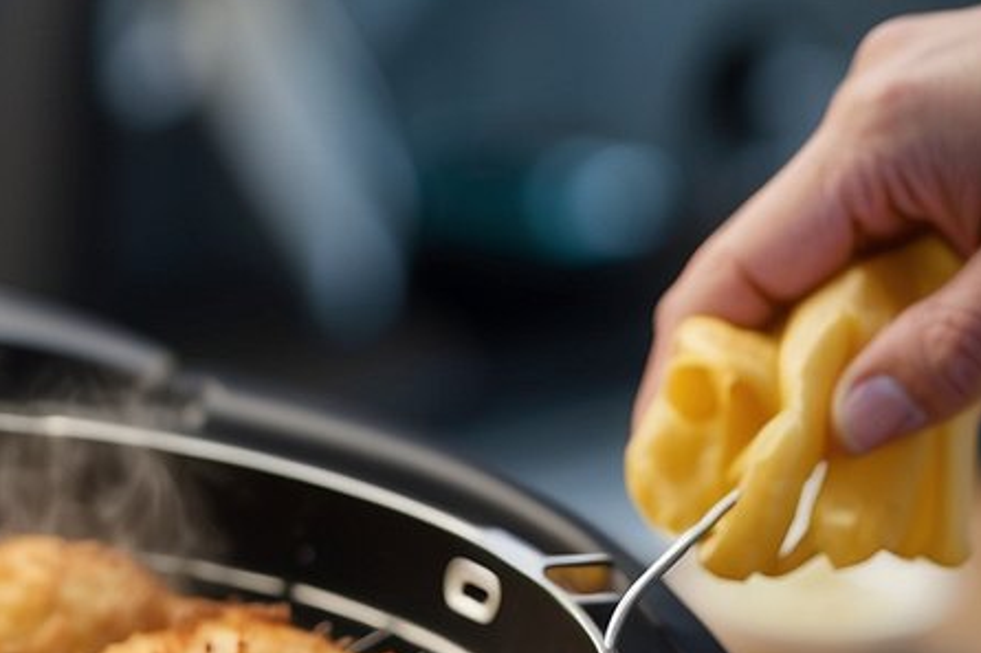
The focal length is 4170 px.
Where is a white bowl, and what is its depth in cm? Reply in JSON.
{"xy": [823, 616], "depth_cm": 109.9}
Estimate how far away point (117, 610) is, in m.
0.767
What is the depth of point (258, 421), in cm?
79.5
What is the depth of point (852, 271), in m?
0.748
